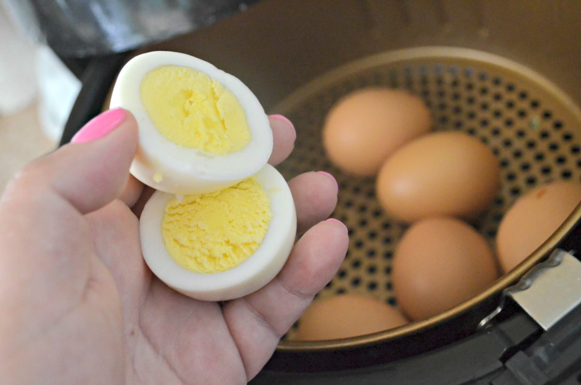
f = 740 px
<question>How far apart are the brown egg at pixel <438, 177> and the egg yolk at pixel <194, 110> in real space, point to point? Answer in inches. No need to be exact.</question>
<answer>5 in</answer>
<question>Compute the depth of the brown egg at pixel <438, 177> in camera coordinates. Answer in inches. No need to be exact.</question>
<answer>12 in</answer>
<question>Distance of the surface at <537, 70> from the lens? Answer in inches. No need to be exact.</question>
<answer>14 in</answer>
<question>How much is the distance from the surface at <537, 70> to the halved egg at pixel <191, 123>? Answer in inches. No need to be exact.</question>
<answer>8 in</answer>
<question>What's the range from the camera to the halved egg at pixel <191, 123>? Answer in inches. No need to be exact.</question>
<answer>9 in</answer>
